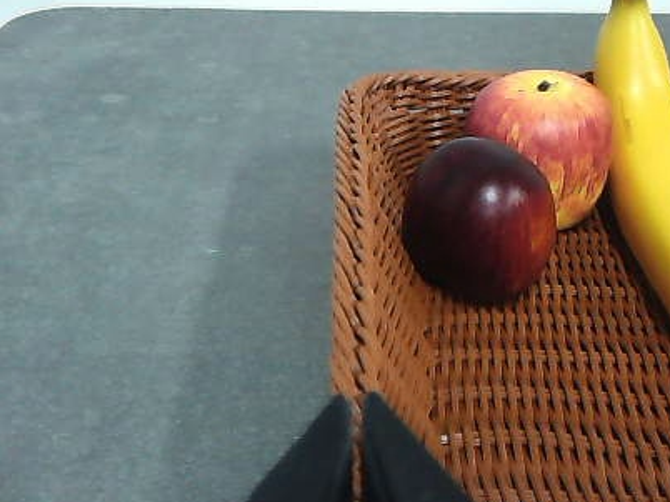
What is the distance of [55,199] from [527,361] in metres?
0.26

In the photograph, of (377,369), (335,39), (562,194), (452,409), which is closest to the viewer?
(377,369)

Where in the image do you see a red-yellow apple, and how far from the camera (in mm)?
(545,134), 333 mm

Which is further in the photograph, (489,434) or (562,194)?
(562,194)

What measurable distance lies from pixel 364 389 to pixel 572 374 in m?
0.12

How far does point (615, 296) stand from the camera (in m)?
0.33

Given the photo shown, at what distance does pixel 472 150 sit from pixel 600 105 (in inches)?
3.30

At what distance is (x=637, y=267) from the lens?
1.140ft

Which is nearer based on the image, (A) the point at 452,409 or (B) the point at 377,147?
(A) the point at 452,409

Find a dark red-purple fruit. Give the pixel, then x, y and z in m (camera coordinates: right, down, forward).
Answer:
[479, 217], at (0.057, -0.013, 0.296)

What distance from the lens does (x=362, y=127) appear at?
349 millimetres

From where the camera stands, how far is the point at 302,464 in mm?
97

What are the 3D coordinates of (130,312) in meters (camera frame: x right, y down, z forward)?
(-0.089, 0.027, 0.333)

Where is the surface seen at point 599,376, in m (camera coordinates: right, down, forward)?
(0.102, 0.048, 0.291)

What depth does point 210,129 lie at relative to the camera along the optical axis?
48.7 centimetres

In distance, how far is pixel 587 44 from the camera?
628 mm

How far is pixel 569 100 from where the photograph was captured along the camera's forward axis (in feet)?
1.11

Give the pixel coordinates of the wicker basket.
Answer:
(387, 336)

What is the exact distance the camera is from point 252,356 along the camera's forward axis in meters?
0.31

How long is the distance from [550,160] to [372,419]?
250 millimetres
